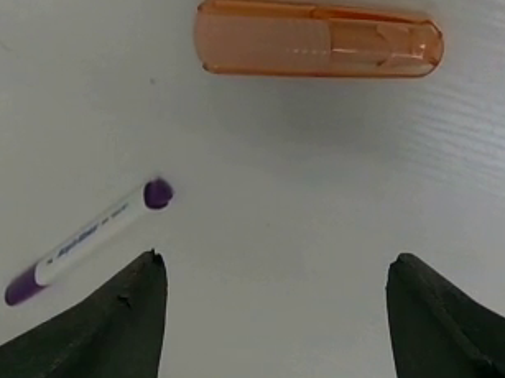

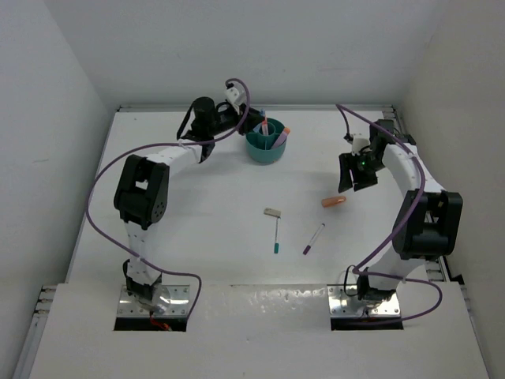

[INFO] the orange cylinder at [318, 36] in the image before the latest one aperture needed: 2.5 centimeters
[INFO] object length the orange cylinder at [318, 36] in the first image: 8.4 centimeters
